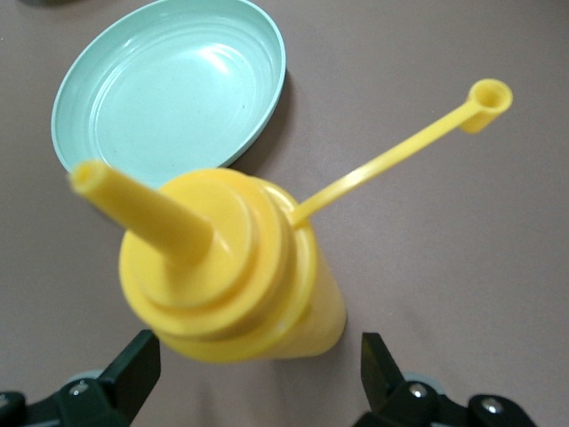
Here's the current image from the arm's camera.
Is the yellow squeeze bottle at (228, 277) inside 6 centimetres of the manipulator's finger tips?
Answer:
No
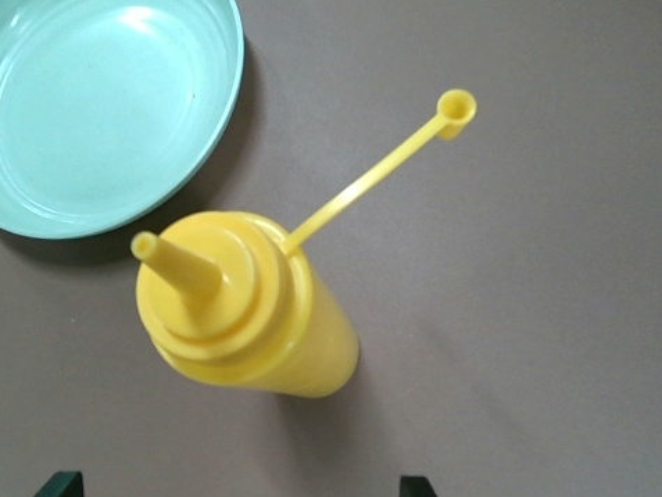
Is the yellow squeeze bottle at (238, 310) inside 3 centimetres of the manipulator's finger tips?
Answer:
No
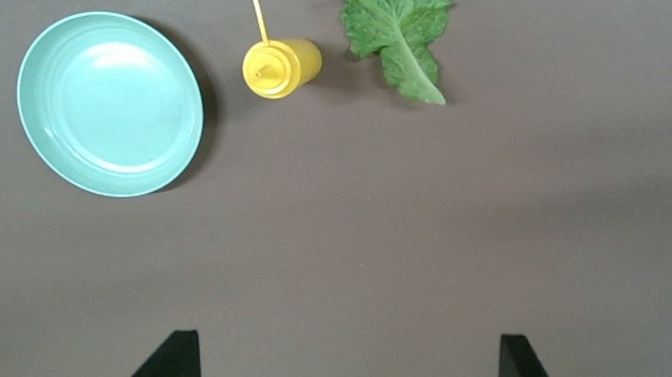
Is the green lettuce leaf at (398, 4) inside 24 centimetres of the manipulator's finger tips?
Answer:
No
